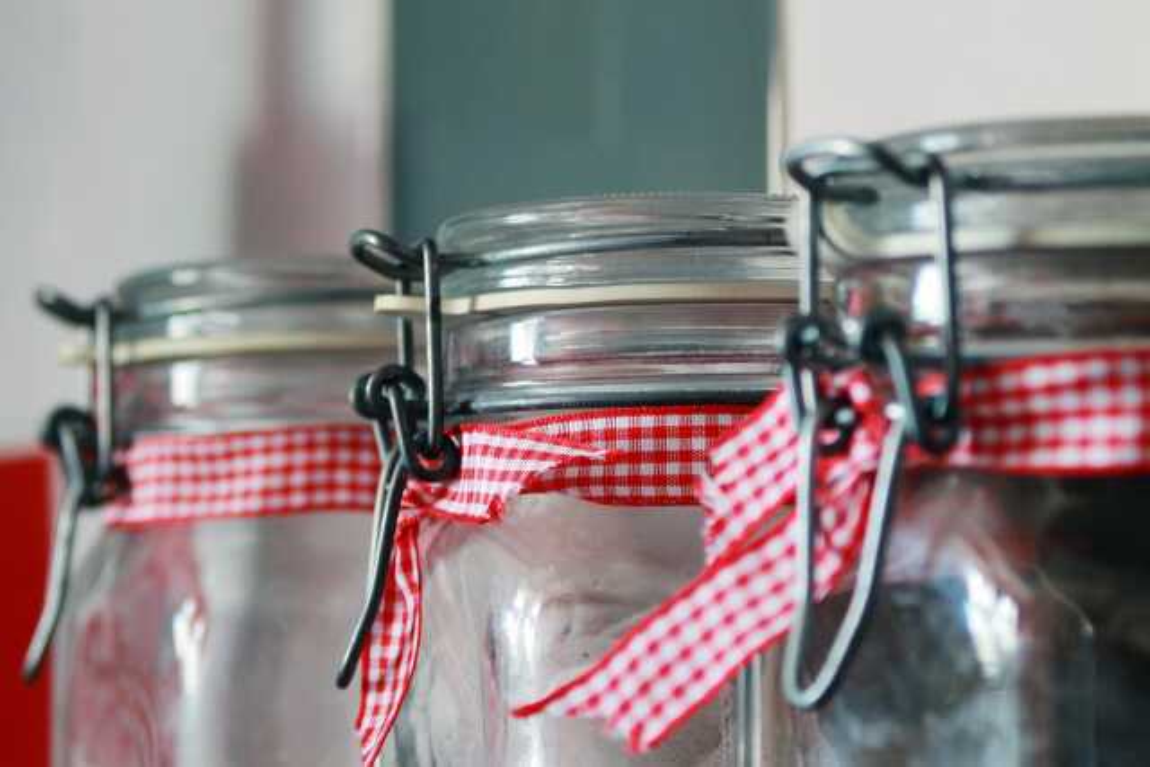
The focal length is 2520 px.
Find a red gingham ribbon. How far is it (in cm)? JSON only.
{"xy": [247, 475], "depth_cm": 47.9}
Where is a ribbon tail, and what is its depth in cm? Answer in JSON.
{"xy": [707, 633], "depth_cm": 36.9}
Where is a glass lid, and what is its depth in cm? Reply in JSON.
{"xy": [617, 243], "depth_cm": 41.0}
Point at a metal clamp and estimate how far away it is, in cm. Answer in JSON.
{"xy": [868, 349], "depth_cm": 35.4}
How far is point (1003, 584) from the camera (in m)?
0.359
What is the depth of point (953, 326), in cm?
34.5
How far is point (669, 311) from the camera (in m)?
0.416
